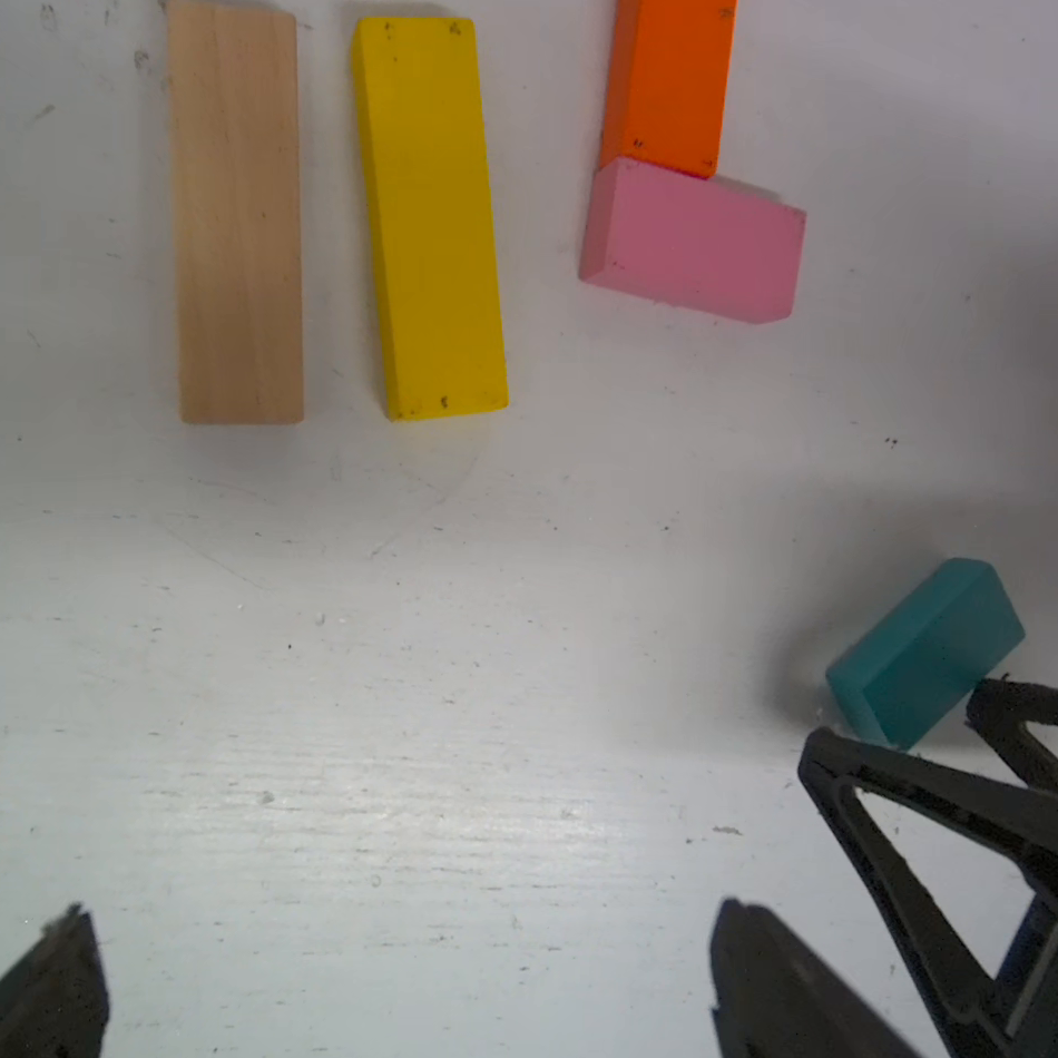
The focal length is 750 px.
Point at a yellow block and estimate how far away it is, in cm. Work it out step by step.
Location: (414, 56)
Endpoints: (370, 220), (491, 209)
Span in pixels = √((491 - 370)² + (220 - 209)²) = 121 px
Physical span ≈ 3.0 cm
Distance = focal length · physical span / span in pixels = 750 · 3.0 / 121 = 18.6 cm
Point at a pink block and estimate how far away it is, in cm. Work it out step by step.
Location: (689, 242)
Endpoints: (589, 216), (799, 267)
Span in pixels = √((799 - 589)² + (267 - 216)²) = 216 px
Physical span ≈ 6.0 cm
Distance = focal length · physical span / span in pixels = 750 · 6.0 / 216 = 20.8 cm
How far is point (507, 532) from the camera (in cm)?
20.7
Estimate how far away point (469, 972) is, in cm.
21.6
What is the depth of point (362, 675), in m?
0.201
